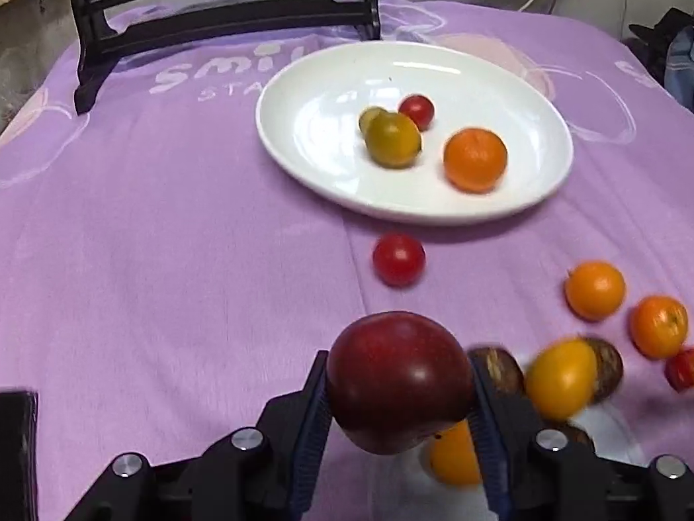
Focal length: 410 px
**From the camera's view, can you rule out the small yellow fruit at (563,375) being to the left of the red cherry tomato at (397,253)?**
Yes

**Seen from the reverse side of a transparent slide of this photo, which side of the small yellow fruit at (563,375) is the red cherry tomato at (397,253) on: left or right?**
Right

